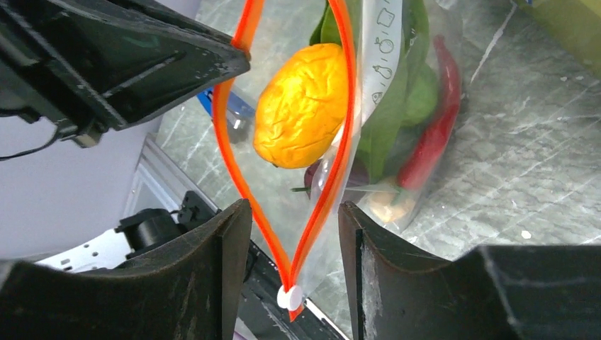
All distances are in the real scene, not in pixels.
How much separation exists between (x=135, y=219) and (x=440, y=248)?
15.29 inches

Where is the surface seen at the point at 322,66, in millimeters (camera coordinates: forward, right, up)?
(188, 10, 62)

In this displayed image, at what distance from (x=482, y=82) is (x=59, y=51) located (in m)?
0.340

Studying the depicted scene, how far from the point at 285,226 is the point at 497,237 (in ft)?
0.871

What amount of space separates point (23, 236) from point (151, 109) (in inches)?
24.33

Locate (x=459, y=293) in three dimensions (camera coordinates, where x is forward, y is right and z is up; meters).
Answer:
(0.039, 0.019, -0.016)

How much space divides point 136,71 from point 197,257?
0.437ft

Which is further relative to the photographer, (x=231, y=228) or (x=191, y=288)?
(x=231, y=228)

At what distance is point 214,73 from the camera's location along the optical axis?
0.586 ft

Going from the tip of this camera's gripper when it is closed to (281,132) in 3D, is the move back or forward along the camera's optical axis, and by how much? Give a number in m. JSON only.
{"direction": "forward", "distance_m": 0.043}

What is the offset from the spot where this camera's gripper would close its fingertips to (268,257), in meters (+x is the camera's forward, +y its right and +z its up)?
(0.316, -0.050, -0.116)

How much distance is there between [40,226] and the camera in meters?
0.591

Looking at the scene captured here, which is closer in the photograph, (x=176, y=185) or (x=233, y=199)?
(x=233, y=199)

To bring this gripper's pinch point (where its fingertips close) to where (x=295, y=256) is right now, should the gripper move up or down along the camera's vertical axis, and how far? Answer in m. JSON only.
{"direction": "down", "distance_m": 0.033}

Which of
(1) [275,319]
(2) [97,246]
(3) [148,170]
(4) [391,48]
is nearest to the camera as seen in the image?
(4) [391,48]

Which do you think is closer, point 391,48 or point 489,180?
point 391,48

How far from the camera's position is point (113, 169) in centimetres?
65.6

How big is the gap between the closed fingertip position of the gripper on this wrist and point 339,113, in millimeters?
71

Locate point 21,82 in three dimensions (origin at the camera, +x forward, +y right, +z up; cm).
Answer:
(14.2, -13.3, 4.0)

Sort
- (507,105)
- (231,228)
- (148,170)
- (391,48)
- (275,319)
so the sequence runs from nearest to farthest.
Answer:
(231,228), (391,48), (507,105), (275,319), (148,170)

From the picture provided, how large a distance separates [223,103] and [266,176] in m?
0.279

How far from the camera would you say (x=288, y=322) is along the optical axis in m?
0.440

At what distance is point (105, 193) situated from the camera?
0.669 metres

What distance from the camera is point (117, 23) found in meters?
0.144

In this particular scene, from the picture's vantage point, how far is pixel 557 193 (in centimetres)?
27.3

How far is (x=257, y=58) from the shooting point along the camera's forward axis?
488mm

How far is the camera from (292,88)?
0.617 ft
